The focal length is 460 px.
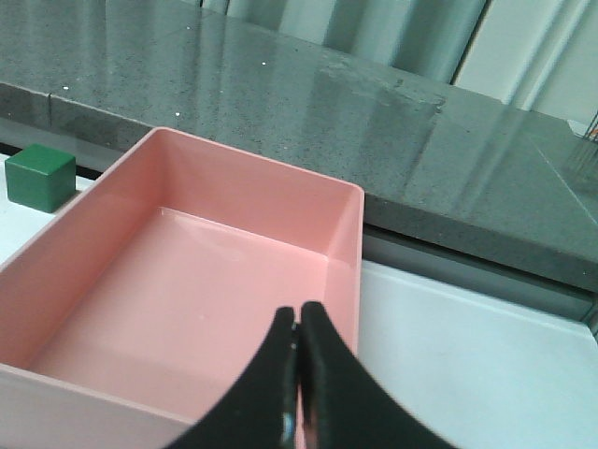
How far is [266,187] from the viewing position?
1.711 feet

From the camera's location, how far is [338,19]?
106.1cm

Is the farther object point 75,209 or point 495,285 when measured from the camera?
point 495,285

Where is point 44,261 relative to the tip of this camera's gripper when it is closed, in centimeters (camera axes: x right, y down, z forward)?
(-18.6, 0.3, 22.1)

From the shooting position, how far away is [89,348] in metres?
0.373

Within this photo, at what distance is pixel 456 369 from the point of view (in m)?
0.468

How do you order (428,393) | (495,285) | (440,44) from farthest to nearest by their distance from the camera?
(440,44) → (495,285) → (428,393)

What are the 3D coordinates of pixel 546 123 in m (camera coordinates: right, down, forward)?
(0.550, -0.199, 1.020)

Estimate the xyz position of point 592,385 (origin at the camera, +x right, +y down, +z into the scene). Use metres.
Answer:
(0.321, 0.186, 0.500)

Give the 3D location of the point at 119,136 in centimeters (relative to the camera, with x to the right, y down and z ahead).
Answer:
(-20.3, -8.9, 53.0)

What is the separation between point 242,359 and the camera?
40.3 cm

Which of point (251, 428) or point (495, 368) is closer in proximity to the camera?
point (251, 428)

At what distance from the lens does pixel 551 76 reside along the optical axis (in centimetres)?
104.4

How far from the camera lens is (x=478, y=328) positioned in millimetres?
530

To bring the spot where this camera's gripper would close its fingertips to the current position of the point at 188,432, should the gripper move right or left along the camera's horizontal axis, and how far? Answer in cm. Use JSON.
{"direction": "left", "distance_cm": 1.8}

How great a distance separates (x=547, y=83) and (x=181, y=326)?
1.007m

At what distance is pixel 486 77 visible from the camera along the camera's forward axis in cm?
107.3

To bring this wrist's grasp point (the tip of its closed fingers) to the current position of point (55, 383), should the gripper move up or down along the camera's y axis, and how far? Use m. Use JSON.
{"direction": "down", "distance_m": 0.057}

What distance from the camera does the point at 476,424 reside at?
0.418 meters

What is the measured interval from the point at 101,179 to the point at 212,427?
0.371m

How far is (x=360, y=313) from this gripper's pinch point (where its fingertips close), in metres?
0.395

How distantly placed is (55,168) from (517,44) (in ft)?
3.189

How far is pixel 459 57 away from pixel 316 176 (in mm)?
739

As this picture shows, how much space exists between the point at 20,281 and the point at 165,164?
0.237m

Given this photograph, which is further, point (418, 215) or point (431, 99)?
point (431, 99)

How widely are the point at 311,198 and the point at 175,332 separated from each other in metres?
0.208

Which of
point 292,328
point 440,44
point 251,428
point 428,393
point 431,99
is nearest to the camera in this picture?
point 251,428
